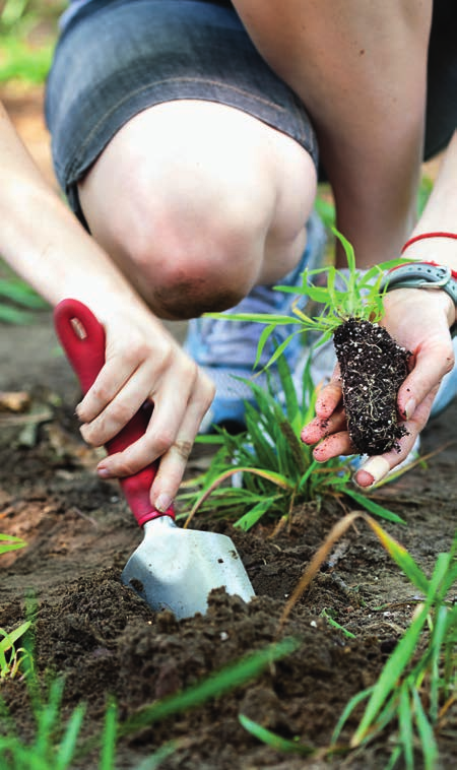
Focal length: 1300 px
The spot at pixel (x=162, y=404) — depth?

0.835 m

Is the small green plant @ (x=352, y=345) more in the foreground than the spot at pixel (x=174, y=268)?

yes

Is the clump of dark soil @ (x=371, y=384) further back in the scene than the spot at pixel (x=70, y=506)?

no

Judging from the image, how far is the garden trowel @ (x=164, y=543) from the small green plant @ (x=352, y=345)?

0.170 m

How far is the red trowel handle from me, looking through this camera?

0.835 m

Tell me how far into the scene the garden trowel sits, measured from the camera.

0.798 m

